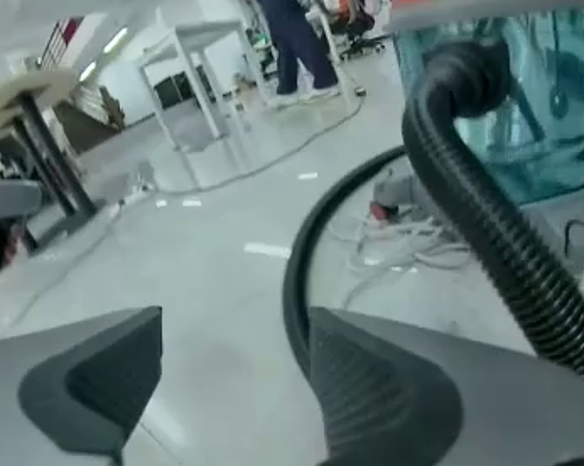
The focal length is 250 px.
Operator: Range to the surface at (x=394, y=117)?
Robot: 933 millimeters
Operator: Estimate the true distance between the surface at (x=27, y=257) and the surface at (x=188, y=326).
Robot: 1309 millimeters
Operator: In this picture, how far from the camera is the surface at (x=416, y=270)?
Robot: 398 millimeters
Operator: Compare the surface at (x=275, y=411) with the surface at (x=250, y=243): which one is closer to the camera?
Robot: The surface at (x=275, y=411)
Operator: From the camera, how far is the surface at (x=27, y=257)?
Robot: 939 millimeters
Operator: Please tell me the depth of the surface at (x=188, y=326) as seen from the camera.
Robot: 436 millimeters
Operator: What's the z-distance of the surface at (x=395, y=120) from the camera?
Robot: 904 millimeters
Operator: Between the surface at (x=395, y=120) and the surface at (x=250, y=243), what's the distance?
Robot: 732 millimeters
